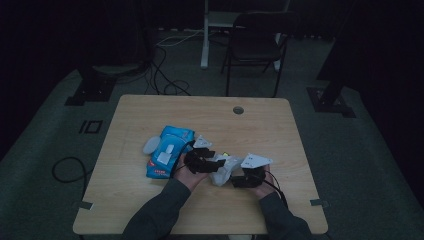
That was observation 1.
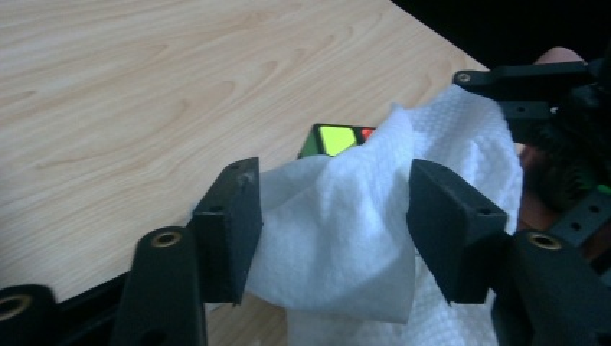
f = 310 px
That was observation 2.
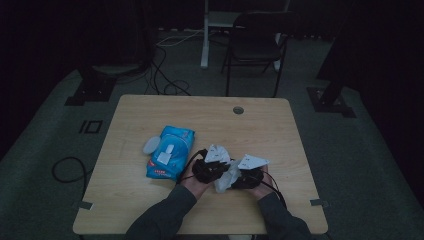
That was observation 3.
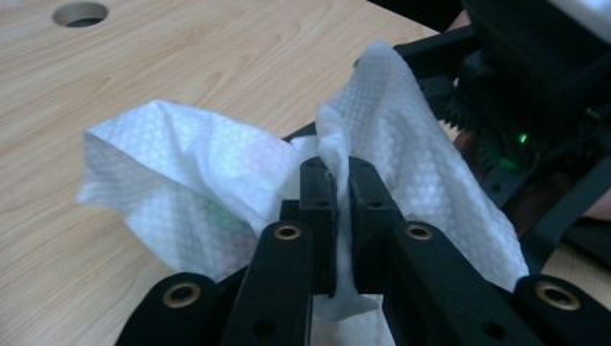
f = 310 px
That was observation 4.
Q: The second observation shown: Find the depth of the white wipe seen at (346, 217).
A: 9.2 centimetres
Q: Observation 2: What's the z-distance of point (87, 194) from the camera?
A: 17.7 centimetres
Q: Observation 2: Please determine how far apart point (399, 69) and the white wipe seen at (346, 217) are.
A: 27.4 centimetres
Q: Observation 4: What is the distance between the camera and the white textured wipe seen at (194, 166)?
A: 12.5 centimetres
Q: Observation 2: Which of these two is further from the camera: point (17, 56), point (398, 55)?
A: point (398, 55)
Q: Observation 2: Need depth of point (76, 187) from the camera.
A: 17.7 centimetres
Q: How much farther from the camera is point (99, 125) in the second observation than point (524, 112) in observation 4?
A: 7.6 centimetres
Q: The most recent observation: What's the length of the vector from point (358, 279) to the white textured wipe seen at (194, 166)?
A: 7.9 centimetres
